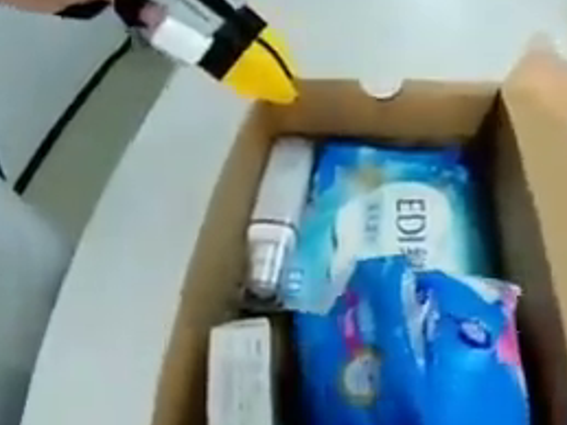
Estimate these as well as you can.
The white tube seen at (274,224) or the open cardboard shoe box seen at (182,388): which one is farther away from the camera? Return JSON.

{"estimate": "white tube"}

Can you tell how far the spot at (384,20) is from the camera in inches? Return JSON.

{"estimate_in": 21.1}

Checking: how far is the spot at (351,204) from my camera right now in inches? Return JSON.

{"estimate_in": 11.0}

how far is the open cardboard shoe box seen at (182,388) from the white tube seen at (274,224) in real life
I need it in inches. Return JSON.

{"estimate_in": 4.4}

what is distance of the spot at (379,158) to the camera
I need it in inches. Return JSON.

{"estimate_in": 11.8}

How far from the camera would you say the spot at (311,233) is in inches? Return JSON.

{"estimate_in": 10.7}

